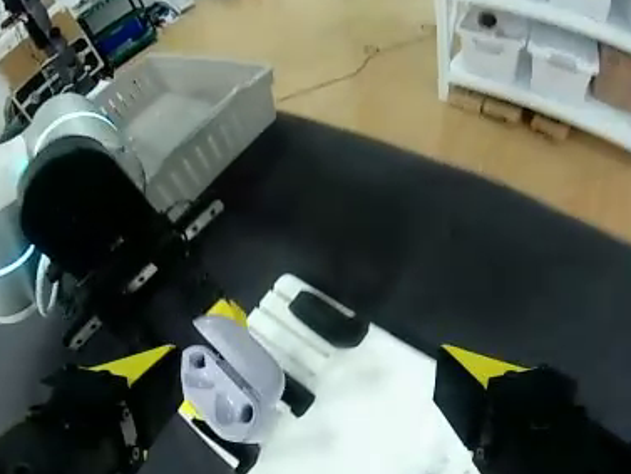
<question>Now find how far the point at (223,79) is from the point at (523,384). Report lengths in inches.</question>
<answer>20.3 in</answer>
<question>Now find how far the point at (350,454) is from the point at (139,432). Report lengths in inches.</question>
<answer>7.5 in</answer>
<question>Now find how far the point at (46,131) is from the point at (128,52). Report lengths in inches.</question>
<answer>149.0 in</answer>
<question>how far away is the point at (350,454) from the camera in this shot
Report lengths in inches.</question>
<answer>8.6 in</answer>
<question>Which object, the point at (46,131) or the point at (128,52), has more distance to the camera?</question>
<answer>The point at (128,52)</answer>
